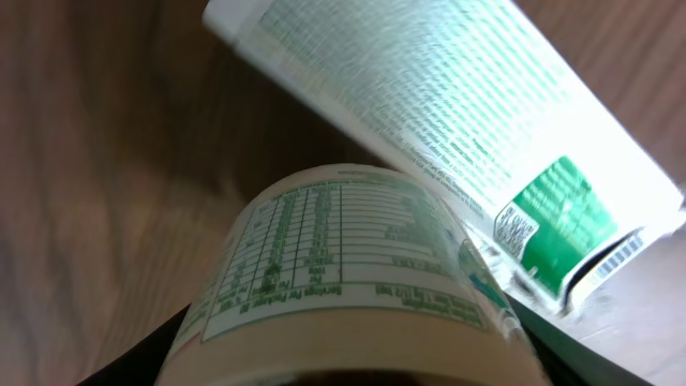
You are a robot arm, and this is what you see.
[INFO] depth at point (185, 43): 11.0 centimetres
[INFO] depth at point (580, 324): 14.5 centimetres
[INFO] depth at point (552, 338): 6.4 centimetres
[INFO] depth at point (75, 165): 12.4 centimetres
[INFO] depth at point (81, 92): 11.5 centimetres
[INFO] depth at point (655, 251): 13.3 centimetres
